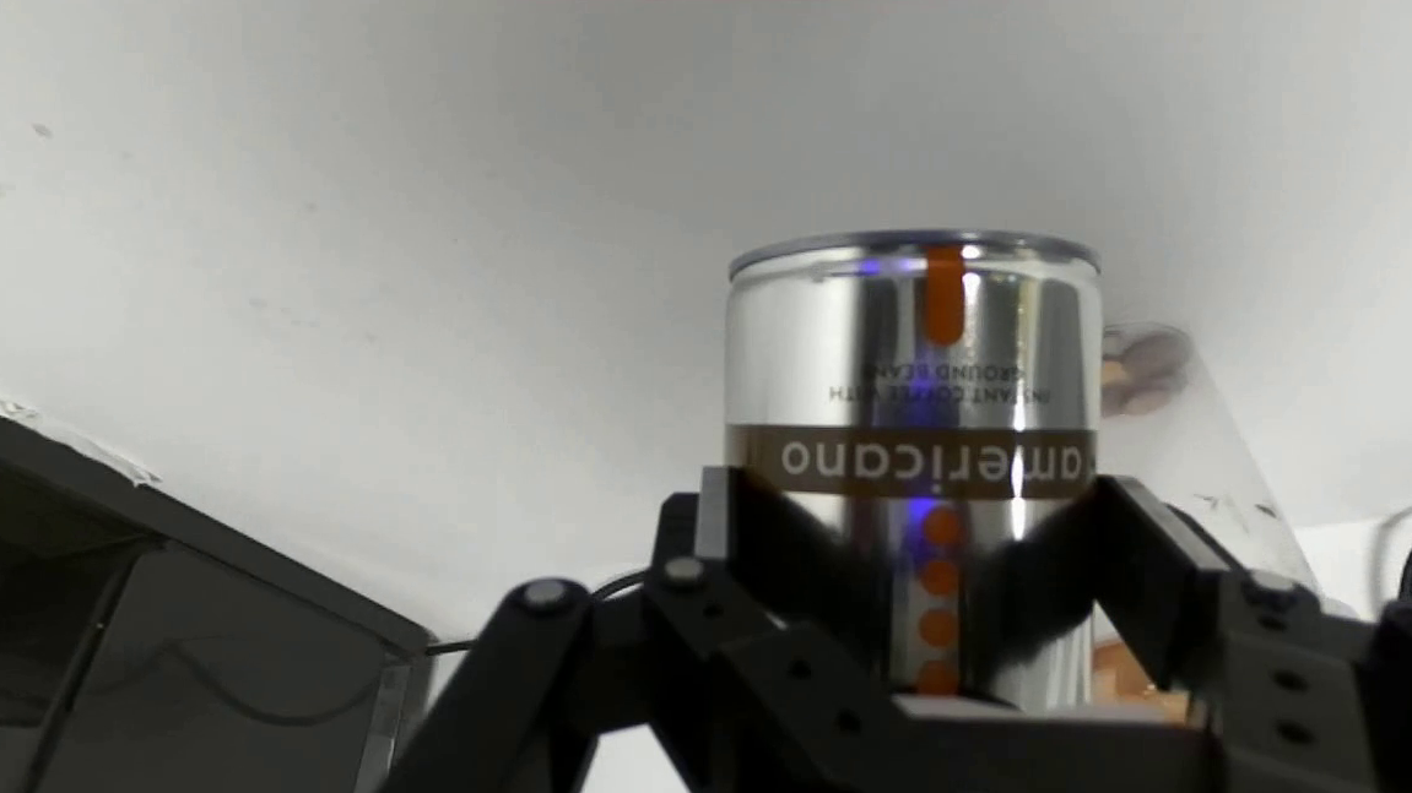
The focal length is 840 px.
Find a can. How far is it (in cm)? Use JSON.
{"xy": [914, 335], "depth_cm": 13.8}
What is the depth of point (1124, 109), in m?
0.253
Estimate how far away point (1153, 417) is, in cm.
31.9
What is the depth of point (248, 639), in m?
0.493
